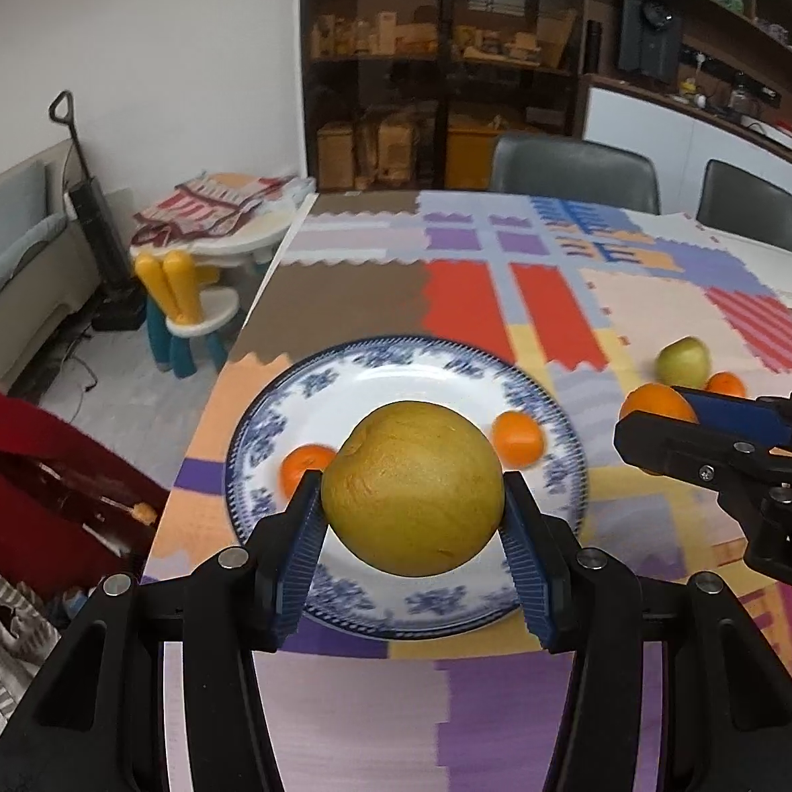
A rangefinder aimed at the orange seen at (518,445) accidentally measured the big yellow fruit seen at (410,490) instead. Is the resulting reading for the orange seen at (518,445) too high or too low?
too low

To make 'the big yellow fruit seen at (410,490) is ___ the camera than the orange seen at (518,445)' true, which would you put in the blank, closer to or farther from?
closer to

